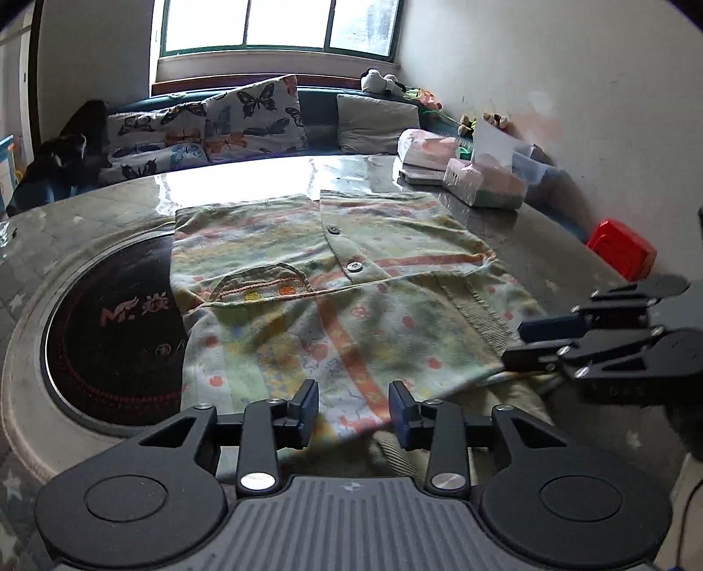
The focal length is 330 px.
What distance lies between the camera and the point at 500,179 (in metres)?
0.458

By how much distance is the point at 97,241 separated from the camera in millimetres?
286

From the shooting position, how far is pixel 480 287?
0.287 meters

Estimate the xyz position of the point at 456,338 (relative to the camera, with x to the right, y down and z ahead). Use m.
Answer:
(0.073, 0.021, 0.223)

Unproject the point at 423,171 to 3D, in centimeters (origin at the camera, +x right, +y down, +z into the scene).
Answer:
(12.7, -24.9, 54.7)

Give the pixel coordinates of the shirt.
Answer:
[333, 281]

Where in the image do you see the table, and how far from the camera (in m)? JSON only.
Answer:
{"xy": [548, 259], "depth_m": 0.386}

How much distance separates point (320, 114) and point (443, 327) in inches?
79.16

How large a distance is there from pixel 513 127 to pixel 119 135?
2.330 meters

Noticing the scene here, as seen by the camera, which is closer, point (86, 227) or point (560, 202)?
point (86, 227)

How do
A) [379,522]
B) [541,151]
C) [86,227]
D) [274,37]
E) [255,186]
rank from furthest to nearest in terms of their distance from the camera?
[274,37] > [541,151] > [255,186] > [86,227] > [379,522]

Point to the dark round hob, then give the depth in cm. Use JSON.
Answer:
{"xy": [110, 325], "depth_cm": 20.8}

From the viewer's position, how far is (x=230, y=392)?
0.569 feet

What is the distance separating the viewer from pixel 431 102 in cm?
208.0

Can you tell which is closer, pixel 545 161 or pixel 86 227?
pixel 86 227

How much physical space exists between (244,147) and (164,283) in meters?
1.612

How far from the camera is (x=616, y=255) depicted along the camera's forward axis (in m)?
1.061

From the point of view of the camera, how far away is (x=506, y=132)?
1.732 m

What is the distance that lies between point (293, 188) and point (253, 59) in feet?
7.868

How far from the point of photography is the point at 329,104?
5.811 ft
